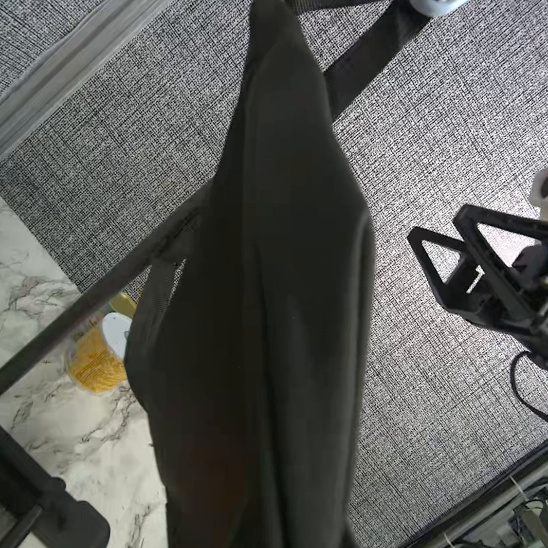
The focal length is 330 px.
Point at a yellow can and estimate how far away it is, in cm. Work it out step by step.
Location: (95, 367)
Endpoints: (95, 393), (101, 319)
Size in the image = √((101 - 95)² + (393 - 319)²) = 74 px
Real size ≈ 8.4 cm
Distance from the camera = focal length × real size / size in the image = 330 × 8.4 / 74 = 37.5 cm
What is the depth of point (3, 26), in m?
0.397
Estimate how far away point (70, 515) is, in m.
0.076
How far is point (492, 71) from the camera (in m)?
0.521
